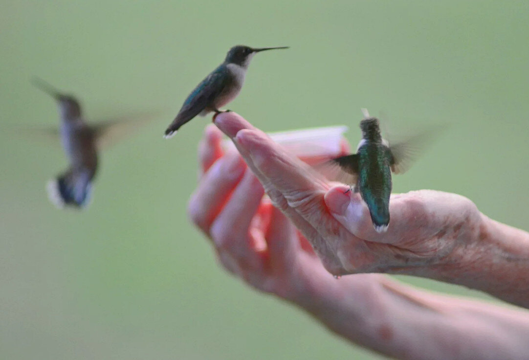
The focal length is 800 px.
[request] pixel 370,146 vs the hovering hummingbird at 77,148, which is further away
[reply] the hovering hummingbird at 77,148
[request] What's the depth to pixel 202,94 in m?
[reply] 0.323 m
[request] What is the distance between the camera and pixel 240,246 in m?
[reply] 0.452 m
